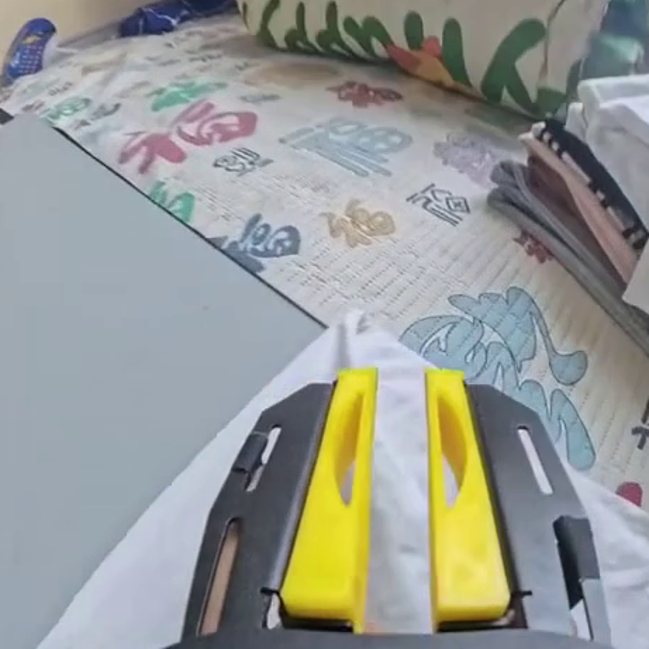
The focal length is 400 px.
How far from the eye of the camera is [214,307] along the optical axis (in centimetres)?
39.0

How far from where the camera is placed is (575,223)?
0.41 metres

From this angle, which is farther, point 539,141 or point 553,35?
point 553,35

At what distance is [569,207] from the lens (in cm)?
41.3

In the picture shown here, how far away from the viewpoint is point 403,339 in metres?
0.37

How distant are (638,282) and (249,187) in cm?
49.0

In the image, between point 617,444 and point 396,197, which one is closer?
point 617,444

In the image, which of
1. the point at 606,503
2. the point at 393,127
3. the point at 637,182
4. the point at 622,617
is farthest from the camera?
the point at 393,127

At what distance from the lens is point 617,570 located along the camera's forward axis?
0.694 ft

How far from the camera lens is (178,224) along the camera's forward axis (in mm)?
478

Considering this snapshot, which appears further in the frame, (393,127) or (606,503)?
(393,127)

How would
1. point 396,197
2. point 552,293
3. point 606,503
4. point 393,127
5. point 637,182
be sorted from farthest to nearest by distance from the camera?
point 393,127
point 396,197
point 552,293
point 637,182
point 606,503

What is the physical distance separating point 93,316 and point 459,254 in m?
0.41

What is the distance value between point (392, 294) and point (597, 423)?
0.24 meters

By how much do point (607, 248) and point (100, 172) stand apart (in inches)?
29.42

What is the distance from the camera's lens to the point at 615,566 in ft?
0.70

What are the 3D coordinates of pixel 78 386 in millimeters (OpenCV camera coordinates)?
(-238, 52, 343)

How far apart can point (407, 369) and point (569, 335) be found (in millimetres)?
192

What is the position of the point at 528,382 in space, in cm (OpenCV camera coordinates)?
(19.2, 5.3, 33.8)

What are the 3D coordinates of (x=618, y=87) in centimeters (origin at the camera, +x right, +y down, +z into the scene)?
(31.8, -28.7, 32.7)

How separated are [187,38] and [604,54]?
136.0 centimetres

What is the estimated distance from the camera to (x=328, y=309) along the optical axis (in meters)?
0.39

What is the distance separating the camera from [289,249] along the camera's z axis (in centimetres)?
44.9
